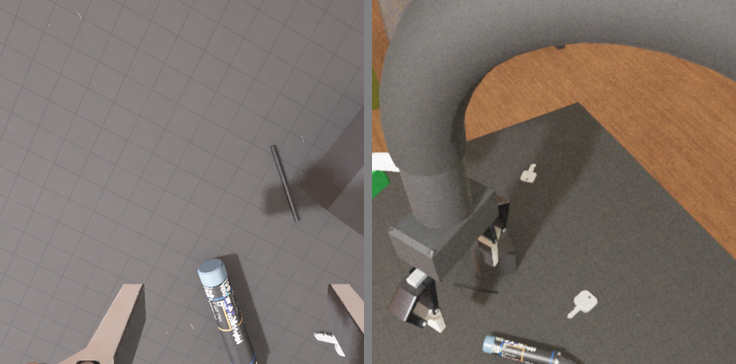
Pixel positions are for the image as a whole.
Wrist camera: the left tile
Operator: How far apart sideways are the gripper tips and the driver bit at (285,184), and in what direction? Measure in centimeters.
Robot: Laterally, the driver bit at (285,184) lies away from the gripper tips by 3.9 centimeters right.
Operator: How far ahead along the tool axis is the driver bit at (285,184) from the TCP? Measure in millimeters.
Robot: The forward offset of the driver bit at (285,184) from the gripper's fingertips along the approach axis is 84 millimeters.
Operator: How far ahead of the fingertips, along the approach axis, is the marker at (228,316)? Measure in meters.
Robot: Measured along the approach axis, the fingertips are short of the marker at (228,316) by 0.067 meters.
